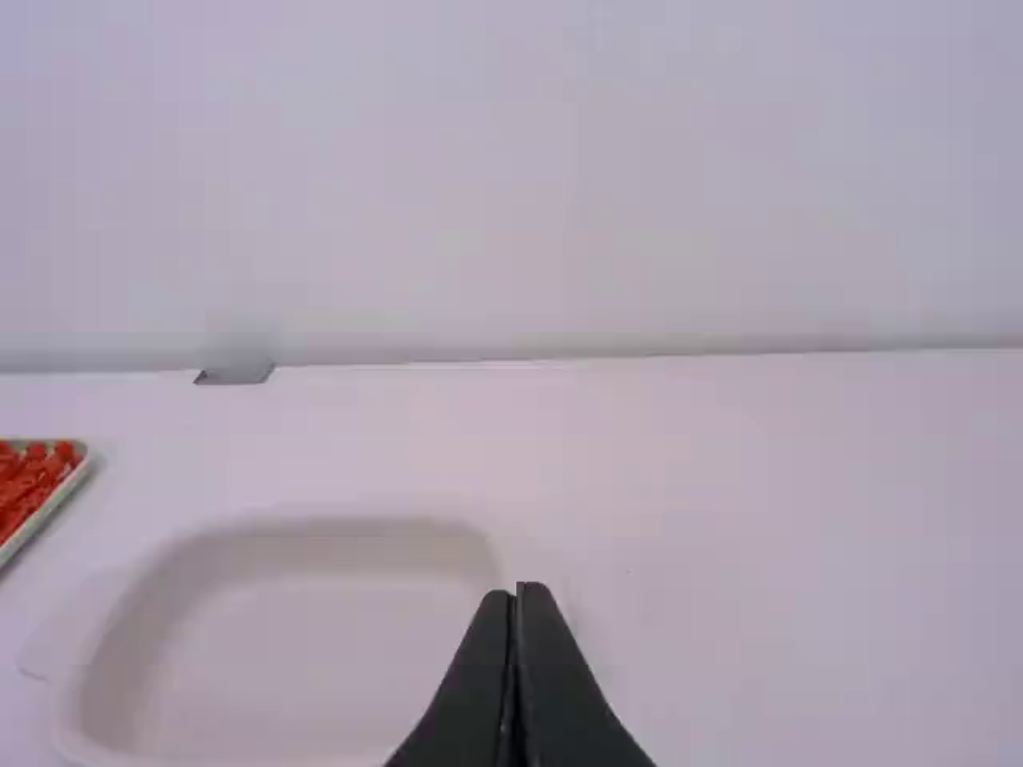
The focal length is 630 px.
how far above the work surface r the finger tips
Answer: I'd estimate 192mm.
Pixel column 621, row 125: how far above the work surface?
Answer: It's 198mm up.
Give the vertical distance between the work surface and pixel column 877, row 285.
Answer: It's 59mm up.
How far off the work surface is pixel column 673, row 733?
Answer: It's 0mm up.
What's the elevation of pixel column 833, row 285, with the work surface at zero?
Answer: It's 60mm up.
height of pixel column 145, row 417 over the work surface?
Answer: It's 0mm up.
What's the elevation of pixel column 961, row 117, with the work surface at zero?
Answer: Its height is 201mm.
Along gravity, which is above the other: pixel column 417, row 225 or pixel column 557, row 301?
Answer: It's pixel column 417, row 225.
